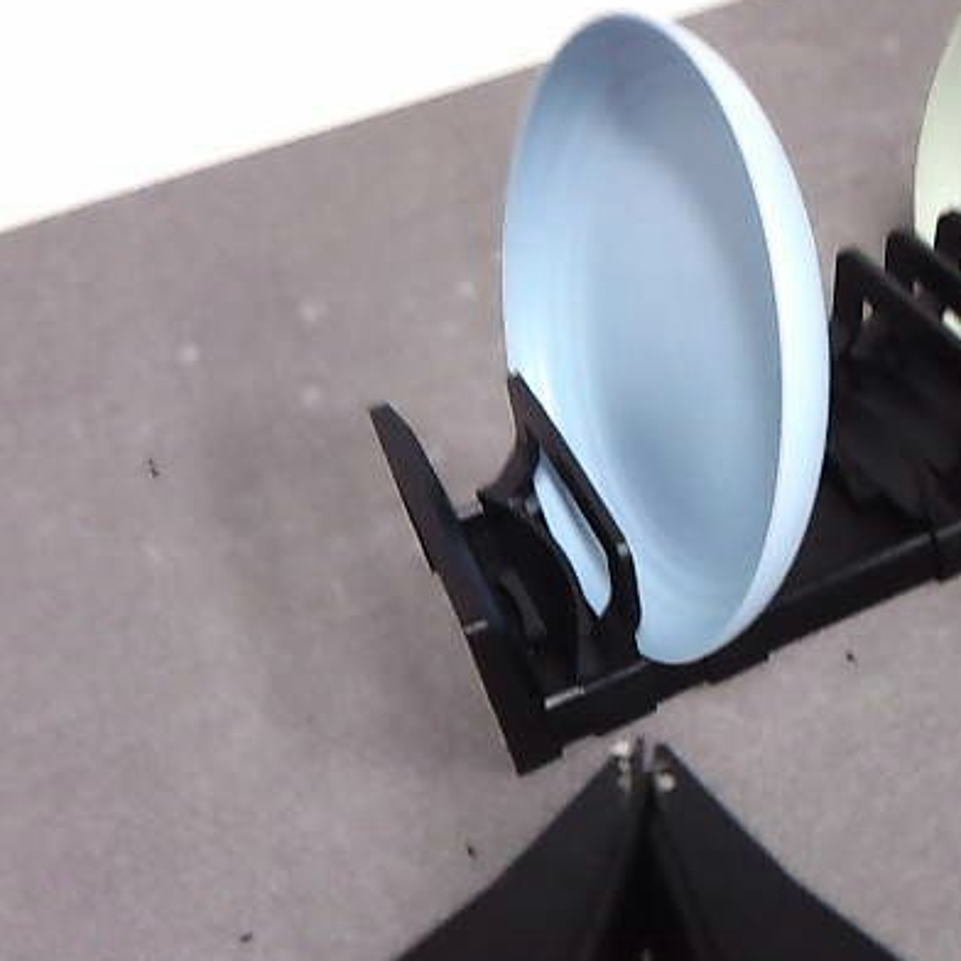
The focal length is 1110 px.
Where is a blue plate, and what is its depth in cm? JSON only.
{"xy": [675, 435], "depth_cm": 38.3}
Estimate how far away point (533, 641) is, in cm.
39.5
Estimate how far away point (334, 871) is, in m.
0.361
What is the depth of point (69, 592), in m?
0.458
